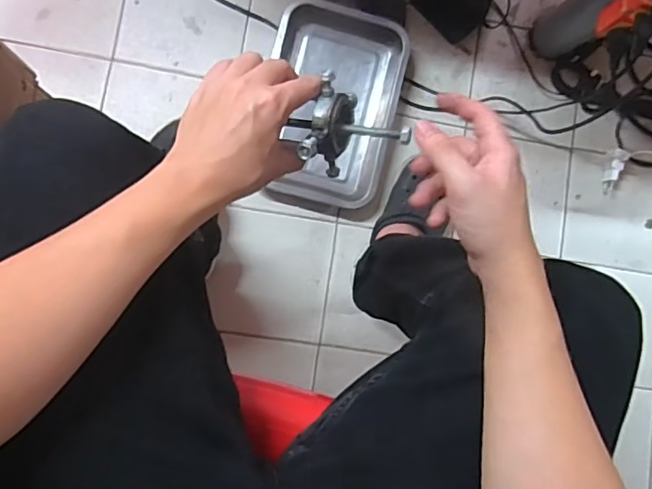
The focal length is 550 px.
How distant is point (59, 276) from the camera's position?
12.30 inches

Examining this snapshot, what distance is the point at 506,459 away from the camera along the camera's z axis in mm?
348

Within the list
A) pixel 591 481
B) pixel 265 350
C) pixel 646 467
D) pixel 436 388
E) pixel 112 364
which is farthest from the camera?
pixel 646 467

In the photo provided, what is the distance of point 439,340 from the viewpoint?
18.32 inches

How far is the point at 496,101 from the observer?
0.972m

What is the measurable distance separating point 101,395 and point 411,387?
22.5 centimetres

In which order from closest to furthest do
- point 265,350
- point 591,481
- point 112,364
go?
point 591,481, point 112,364, point 265,350

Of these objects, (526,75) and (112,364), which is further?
(526,75)

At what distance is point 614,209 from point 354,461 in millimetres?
811

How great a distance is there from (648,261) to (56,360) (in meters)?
1.014

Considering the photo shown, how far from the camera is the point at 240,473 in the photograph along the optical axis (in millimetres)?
386

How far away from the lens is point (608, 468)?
34.1 centimetres

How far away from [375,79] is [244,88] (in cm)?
60.2

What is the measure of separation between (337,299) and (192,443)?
0.547 m

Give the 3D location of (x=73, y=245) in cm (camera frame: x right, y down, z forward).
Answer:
(-14.8, -0.1, 32.7)

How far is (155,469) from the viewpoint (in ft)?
1.227

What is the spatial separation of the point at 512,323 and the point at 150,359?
0.784 feet

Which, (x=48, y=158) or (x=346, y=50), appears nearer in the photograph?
(x=48, y=158)

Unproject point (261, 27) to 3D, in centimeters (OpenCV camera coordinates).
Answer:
(-10.9, -37.5, 92.2)

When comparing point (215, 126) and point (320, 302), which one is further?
point (320, 302)

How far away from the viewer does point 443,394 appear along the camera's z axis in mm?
419

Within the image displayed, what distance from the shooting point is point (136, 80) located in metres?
0.892

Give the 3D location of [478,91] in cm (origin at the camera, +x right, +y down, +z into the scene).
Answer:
(27.5, -27.7, 96.9)
